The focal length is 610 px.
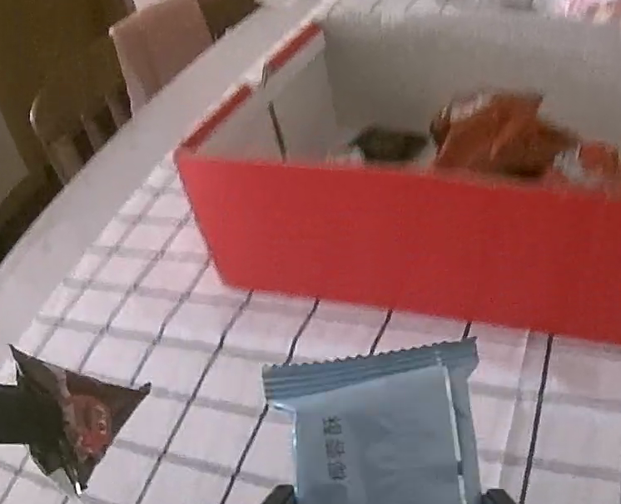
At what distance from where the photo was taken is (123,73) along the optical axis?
93.2 centimetres

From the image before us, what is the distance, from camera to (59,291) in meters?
0.459

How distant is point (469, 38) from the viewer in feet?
1.442

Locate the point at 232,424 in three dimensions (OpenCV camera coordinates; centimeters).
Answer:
(-4.3, 9.2, 32.5)

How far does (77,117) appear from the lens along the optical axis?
875mm

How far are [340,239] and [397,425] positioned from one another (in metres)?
0.199

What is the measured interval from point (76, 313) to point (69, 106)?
53.6cm

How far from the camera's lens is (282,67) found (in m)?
0.433

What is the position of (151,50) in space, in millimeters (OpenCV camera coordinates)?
(-255, -325, 933)

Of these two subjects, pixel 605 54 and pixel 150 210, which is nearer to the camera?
pixel 605 54

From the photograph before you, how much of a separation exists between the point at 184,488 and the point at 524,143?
0.258 metres

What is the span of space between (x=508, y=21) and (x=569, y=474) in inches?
12.59

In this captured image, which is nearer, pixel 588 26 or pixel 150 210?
pixel 588 26

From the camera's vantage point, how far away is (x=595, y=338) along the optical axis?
30.6cm

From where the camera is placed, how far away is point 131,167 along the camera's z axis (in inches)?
23.16

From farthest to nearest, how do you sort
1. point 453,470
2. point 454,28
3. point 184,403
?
point 454,28, point 184,403, point 453,470

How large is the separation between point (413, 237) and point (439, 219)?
0.021 metres

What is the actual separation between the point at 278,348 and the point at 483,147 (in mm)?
163

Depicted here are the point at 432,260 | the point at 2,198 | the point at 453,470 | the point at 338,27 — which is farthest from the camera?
the point at 2,198

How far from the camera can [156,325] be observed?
15.78 inches

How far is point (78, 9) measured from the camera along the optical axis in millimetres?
2535

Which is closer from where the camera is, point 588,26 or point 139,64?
point 588,26

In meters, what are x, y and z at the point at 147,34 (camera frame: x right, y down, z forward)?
(-0.260, -0.347, 0.918)
